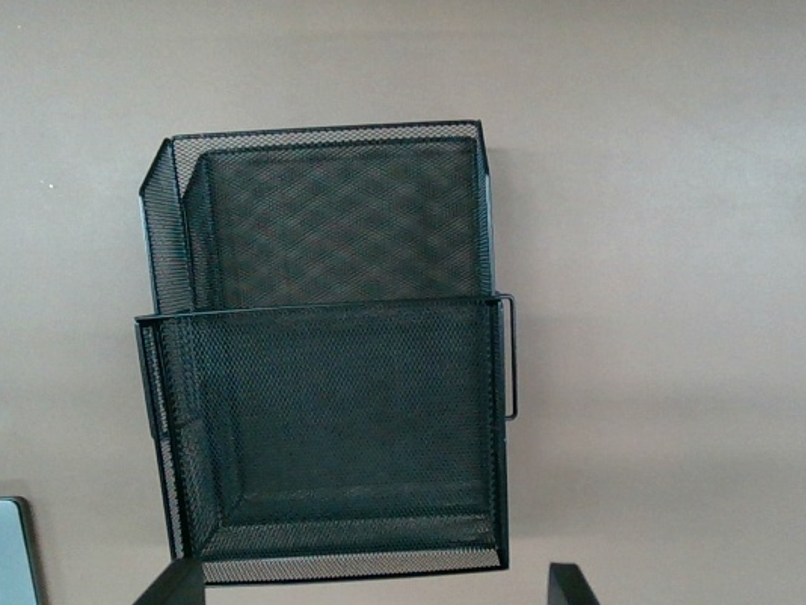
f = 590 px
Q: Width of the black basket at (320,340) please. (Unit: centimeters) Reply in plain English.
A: Around 25.4 centimetres across.
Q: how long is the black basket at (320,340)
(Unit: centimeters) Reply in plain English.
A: 36.5 centimetres end to end.
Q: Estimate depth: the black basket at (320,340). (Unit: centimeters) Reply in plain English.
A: Depth: 54.1 centimetres.
